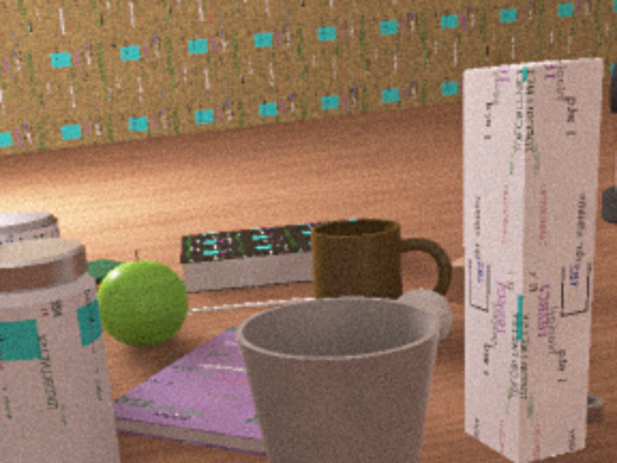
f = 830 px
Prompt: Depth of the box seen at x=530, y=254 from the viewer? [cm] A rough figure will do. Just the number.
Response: 40

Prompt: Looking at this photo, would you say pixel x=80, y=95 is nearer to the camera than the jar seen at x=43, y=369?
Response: no

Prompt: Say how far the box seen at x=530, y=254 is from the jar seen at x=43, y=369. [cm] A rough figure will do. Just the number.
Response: 23

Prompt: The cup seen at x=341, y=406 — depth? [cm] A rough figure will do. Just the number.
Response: 34

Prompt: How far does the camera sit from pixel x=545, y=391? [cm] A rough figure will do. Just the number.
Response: 42

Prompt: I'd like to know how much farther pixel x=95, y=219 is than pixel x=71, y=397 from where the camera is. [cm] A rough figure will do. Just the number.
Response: 89

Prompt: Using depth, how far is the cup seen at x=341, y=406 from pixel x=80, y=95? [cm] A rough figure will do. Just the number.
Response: 267

